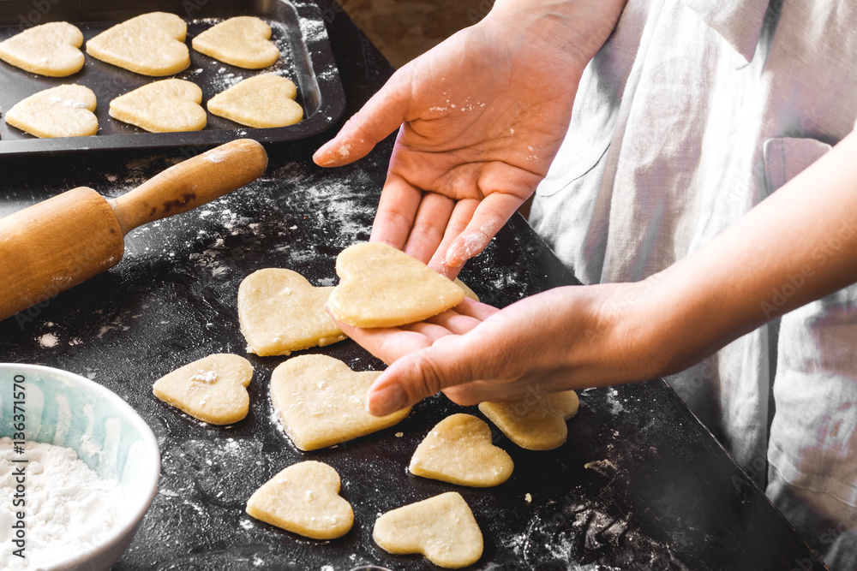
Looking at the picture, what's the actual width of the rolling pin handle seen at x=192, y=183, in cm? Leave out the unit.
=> 2.5
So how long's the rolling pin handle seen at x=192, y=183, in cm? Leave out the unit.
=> 8.5
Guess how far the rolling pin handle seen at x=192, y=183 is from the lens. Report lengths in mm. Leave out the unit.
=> 514
